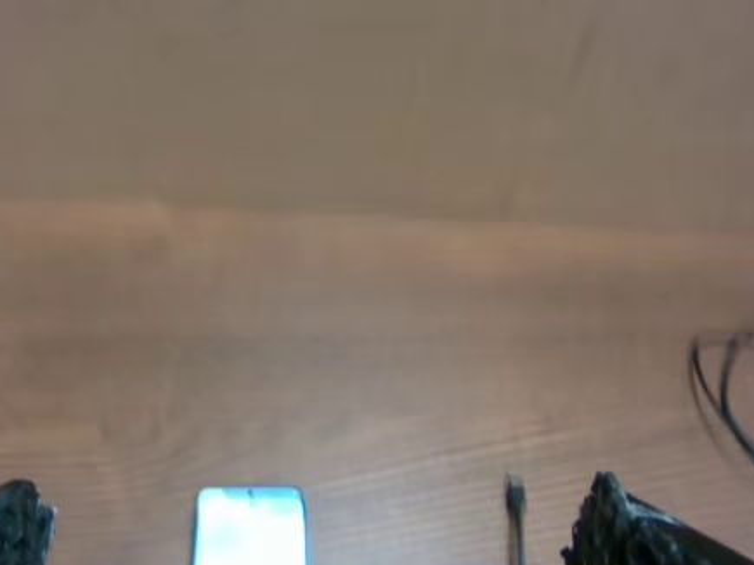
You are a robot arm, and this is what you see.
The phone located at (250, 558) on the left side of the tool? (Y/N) Y
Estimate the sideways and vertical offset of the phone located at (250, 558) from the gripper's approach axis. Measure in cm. left by 4.5 centimeters, down by 23.3 centimeters
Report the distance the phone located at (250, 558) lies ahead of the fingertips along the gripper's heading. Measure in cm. around 18.7 centimeters
